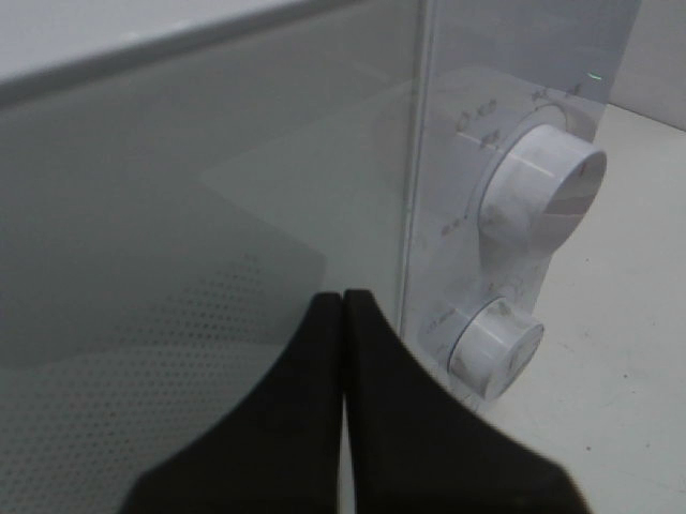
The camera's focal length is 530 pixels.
Give me the width of the round button located at (496, 347), please. A rough figure will do.
3 cm
Can you measure the microwave located at (215, 165) to the round button located at (496, 347)? A rough figure will do.
14 cm
